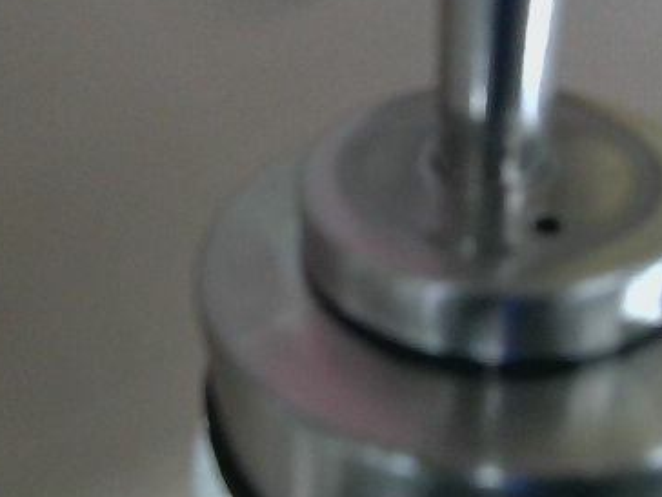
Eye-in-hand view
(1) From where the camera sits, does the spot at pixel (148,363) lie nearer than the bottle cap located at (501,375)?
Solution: No
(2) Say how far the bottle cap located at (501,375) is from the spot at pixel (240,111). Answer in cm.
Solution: Around 14.5cm
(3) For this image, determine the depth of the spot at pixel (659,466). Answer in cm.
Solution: Around 19.2cm
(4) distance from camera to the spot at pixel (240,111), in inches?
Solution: Around 11.6in
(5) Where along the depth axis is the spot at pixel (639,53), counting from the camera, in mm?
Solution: Around 397mm
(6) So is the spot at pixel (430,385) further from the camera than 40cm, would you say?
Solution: No
